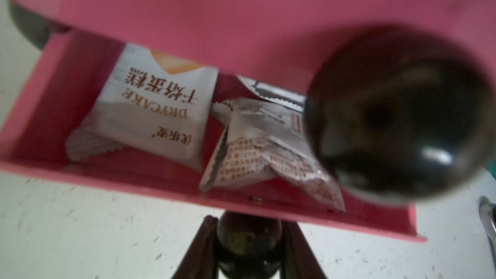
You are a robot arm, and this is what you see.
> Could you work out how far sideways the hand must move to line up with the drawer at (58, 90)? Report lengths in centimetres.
Best guess: 6.8 centimetres to the left.
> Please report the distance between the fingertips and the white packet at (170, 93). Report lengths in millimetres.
74 millimetres, roughly.
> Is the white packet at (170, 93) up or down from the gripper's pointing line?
It's up in the gripper's frame.
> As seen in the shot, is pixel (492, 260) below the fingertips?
Yes.
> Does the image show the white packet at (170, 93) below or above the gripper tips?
The white packet at (170, 93) appears above the gripper tips in the image.
